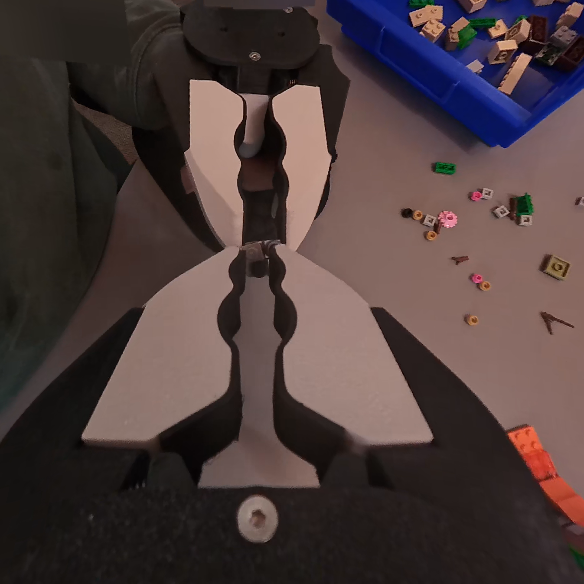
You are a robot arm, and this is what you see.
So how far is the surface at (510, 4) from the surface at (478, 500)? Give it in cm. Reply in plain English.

A string stretched from the surface at (510, 4) to the surface at (478, 500) would measure 47.1cm.

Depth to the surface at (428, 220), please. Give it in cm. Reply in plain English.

Relative to the camera, the surface at (428, 220) sits at a depth of 30.4cm.

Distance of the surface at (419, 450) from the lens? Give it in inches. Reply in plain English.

From where the picture was taken, the surface at (419, 450) is about 2.6in away.

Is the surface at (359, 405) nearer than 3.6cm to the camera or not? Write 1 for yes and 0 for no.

0

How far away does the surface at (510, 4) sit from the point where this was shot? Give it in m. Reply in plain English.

The depth of the surface at (510, 4) is 0.353m.

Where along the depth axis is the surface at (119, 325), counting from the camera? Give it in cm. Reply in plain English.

The surface at (119, 325) is at a depth of 8.6cm.

